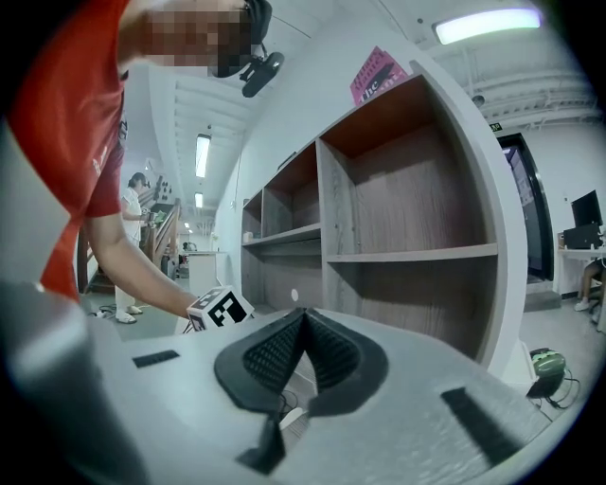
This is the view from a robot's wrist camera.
Prompt: Report the depth value at point [388, 168]. Roughly is fine. Don't use digits.
Response: Two hundred eighty-seven millimetres.

Prompt: What's the camera depth reading for point [173, 229]? Roughly is fine. Don't use digits.
Response: Two thousand eight hundred fifty-five millimetres.

Prompt: What is the Euclidean distance between point [395, 134] and point [395, 274]? Roughly is fine. Don't use digits.
Response: Three hundred fifteen millimetres.

Prompt: Checking: how far is point [199, 162] from point [173, 229]? Roughly is fine. Don't use digits.
Response: Two thousand one hundred sixteen millimetres.

Prompt: How much distance separates the camera from point [378, 133]? Roughly is fine. Don't use digits.
Response: Two hundred fifty-seven millimetres.

